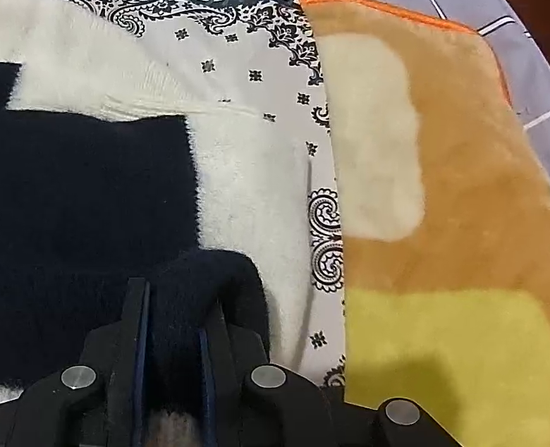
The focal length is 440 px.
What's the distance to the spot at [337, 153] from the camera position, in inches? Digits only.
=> 8.3
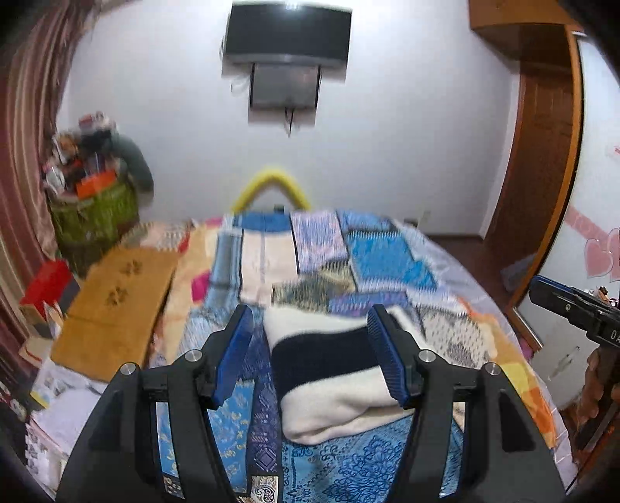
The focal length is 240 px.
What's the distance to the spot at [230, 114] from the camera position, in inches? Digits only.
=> 48.5
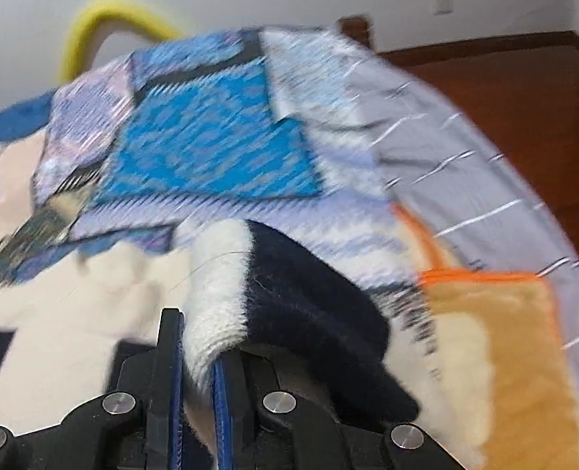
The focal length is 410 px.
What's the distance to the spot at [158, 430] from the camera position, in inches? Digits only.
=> 2.7
